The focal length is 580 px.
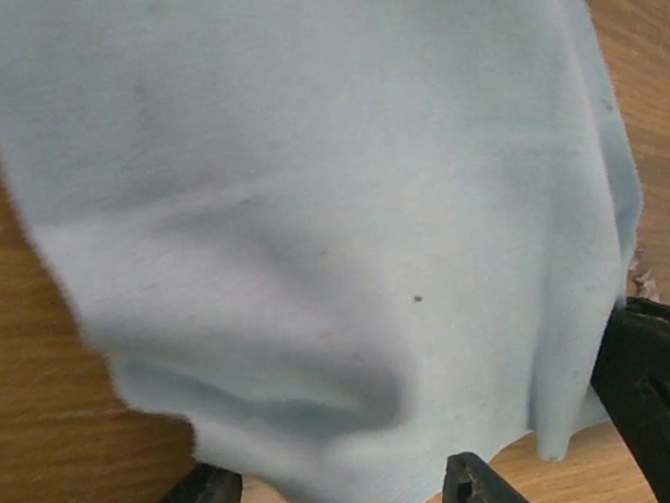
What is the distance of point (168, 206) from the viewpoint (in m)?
0.081

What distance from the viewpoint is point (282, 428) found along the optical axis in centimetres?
9.6

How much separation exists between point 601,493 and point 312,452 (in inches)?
3.98

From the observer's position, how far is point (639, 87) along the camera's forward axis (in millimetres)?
125

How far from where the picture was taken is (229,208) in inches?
3.33

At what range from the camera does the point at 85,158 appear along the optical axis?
0.074 meters

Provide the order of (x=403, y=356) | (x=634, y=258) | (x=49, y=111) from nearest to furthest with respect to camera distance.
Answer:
(x=49, y=111), (x=403, y=356), (x=634, y=258)

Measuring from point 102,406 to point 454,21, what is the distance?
8.1cm

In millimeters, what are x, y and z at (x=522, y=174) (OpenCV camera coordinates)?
(35, -14, 109)

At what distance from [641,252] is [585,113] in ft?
0.157

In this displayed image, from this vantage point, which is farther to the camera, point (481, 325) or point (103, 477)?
point (481, 325)

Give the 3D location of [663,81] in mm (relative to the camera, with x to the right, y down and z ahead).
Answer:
(72, -37, 128)

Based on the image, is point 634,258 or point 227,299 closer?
point 227,299

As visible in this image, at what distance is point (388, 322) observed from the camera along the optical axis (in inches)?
4.00

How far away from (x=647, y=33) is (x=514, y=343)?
70 mm

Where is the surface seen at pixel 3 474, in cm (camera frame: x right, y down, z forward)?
(-4.6, 3.1, 7.7)

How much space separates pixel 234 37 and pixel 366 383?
60 millimetres

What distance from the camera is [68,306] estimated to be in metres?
0.077

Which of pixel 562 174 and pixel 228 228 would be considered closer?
pixel 228 228

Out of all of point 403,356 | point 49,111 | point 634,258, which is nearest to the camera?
point 49,111

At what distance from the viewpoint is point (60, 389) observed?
0.258ft

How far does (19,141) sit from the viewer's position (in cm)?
7.0

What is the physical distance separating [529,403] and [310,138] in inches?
3.12
